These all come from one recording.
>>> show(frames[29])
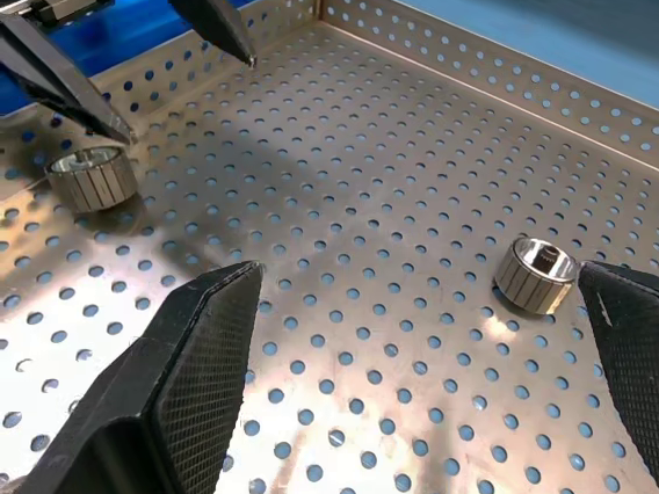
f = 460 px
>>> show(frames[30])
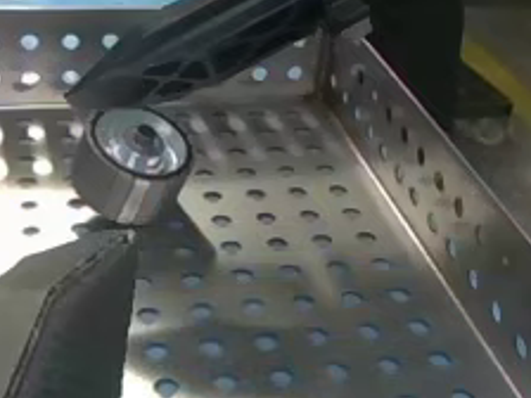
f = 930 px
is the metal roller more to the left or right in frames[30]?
left
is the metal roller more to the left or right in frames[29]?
right
